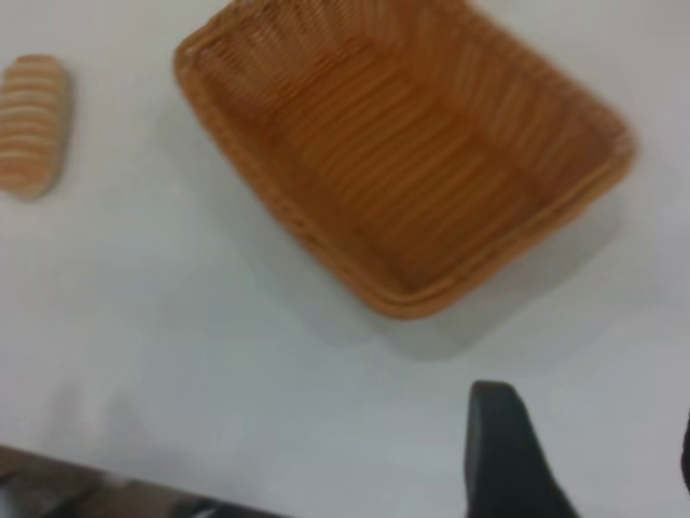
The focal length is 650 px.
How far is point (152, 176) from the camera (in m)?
0.57
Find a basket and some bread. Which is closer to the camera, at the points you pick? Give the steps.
Basket: pixel (405, 151), depth ≈ 51.2 cm
Bread: pixel (31, 124), depth ≈ 58.9 cm
Comparison: 51.2 < 58.9
Answer: basket
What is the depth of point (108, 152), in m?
0.59
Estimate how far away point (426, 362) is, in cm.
44.9
